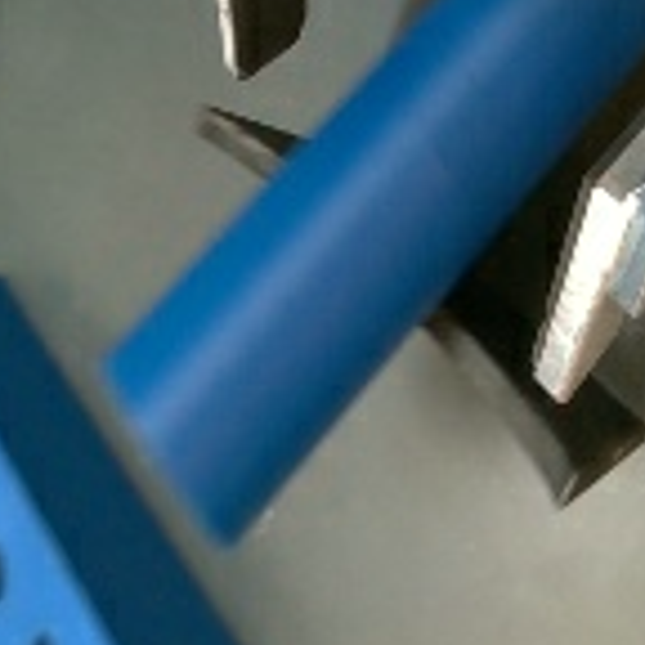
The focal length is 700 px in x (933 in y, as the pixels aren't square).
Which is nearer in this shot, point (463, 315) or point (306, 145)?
point (306, 145)

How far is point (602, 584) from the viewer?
0.20m

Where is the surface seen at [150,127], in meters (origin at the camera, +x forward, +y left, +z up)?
(0.314, 0.076, 0.065)

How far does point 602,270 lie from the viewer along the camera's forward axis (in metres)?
0.11

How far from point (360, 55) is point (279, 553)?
144mm

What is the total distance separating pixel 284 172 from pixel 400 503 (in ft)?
0.41

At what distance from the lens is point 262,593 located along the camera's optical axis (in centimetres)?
27.8

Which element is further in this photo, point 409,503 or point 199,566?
point 199,566

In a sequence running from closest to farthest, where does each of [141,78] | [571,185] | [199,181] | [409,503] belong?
1. [571,185]
2. [409,503]
3. [199,181]
4. [141,78]

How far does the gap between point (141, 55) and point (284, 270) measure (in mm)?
213

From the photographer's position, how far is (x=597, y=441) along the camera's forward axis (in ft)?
0.51

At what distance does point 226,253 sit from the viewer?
0.462 feet

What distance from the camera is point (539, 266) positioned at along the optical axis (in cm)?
20.5

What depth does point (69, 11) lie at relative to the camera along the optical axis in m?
0.35

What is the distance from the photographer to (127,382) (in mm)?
134

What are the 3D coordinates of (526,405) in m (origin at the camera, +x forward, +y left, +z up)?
(0.151, -0.044, -0.014)

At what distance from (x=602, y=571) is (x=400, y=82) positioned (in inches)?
4.98

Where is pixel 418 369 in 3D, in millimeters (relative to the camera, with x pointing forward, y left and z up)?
(237, -33, -12)

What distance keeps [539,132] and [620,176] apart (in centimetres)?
4.7

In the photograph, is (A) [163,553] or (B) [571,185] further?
(A) [163,553]

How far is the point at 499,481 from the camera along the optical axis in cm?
22.0

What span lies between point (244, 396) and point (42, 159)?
272 millimetres

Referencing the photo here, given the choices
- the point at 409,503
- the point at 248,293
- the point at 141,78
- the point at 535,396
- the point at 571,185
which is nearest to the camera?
the point at 248,293
